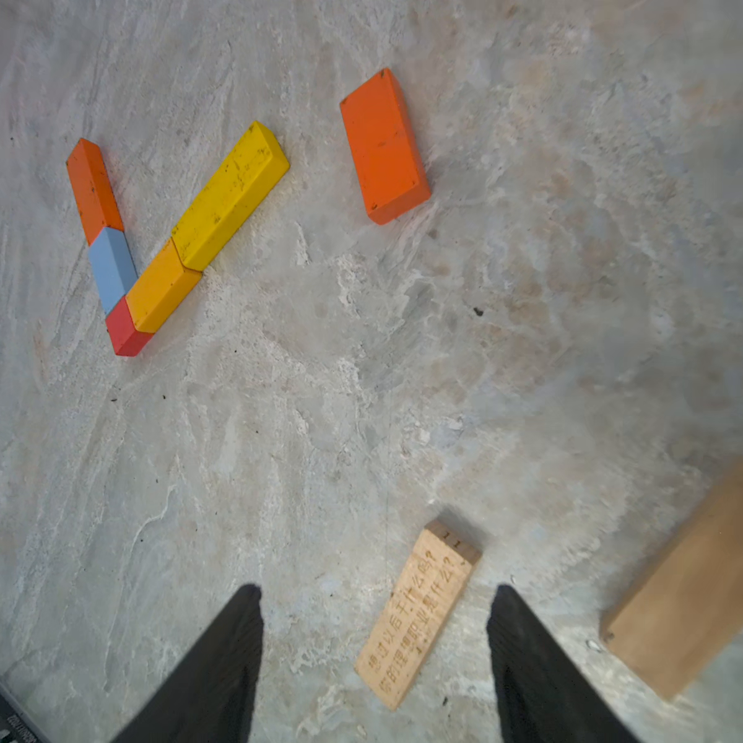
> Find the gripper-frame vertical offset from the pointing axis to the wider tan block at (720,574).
The TCP, moving up or down in the gripper's own frame to center on the wider tan block at (720,574), needs to go 25 mm down.
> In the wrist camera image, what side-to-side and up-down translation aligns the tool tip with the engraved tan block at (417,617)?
15 mm right and 81 mm down should do it.
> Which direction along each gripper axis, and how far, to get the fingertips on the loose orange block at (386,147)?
In the end effector's own frame, reaching the loose orange block at (386,147) takes a move of 1 mm right, 88 mm up and 157 mm forward.
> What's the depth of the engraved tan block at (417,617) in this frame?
That's 180 mm.
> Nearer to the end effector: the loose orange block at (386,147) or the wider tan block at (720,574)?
My pick is the wider tan block.
